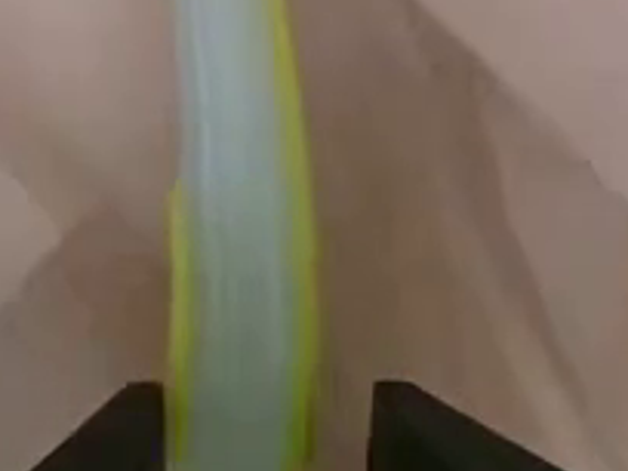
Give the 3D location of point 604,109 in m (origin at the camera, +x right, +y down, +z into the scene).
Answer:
(0.035, -0.015, 0.129)

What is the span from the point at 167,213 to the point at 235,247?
0.014 meters

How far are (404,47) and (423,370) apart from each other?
0.041 m

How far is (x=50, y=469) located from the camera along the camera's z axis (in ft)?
0.264

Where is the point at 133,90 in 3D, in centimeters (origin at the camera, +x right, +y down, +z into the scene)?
(-2.4, -1.9, 12.8)

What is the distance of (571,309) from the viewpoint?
0.428 feet

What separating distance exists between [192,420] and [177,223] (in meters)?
0.024

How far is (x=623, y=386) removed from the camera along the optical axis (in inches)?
5.16

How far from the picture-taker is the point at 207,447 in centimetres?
11.9

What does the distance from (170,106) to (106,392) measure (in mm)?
39

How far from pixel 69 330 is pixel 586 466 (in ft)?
0.227

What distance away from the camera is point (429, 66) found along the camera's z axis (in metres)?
0.128

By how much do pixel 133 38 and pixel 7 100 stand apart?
0.061 ft

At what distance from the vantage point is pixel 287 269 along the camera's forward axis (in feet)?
0.397

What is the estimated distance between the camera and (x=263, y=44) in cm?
12.2

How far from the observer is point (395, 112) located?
129 mm

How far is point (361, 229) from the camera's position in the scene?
13.0 centimetres

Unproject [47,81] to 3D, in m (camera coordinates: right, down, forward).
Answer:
(-0.035, -0.020, 0.128)
